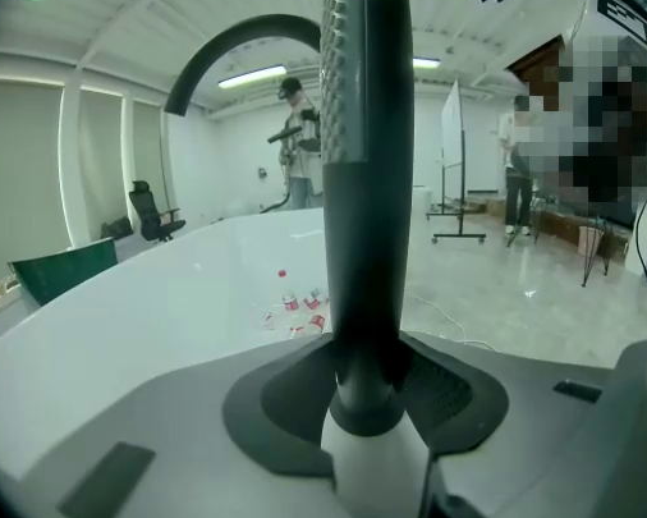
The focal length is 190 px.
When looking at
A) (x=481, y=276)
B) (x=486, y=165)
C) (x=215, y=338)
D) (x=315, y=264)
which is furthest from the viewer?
(x=486, y=165)

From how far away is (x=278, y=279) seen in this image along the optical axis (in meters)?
0.978

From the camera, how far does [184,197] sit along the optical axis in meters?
3.436

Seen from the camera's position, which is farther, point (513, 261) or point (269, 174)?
point (269, 174)

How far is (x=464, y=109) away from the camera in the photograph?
2.776 metres

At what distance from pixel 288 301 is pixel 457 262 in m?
1.410

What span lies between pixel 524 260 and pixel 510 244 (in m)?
0.411

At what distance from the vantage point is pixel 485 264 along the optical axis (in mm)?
1300

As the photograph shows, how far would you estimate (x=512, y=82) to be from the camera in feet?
5.456

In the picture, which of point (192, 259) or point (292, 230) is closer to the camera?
point (192, 259)

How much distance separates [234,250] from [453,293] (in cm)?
132.1

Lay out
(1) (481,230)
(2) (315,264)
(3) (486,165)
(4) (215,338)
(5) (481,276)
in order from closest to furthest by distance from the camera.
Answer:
1. (4) (215,338)
2. (2) (315,264)
3. (5) (481,276)
4. (1) (481,230)
5. (3) (486,165)

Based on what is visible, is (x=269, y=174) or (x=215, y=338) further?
(x=269, y=174)

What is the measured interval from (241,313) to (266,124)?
438.5 cm

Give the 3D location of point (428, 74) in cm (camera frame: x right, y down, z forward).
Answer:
(198.1, -368.9, 245.1)

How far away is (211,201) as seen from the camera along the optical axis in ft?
13.644

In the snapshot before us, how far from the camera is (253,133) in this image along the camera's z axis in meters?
3.853

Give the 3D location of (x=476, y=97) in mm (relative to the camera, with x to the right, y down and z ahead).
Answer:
(3231, -3507, 2503)

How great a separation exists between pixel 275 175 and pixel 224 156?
1488 mm

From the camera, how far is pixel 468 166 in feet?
10.876

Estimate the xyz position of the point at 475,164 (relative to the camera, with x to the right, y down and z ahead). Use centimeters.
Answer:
(343.9, -214.1, 325.0)

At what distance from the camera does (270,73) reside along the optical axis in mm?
2302

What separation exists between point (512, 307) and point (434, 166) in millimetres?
3813
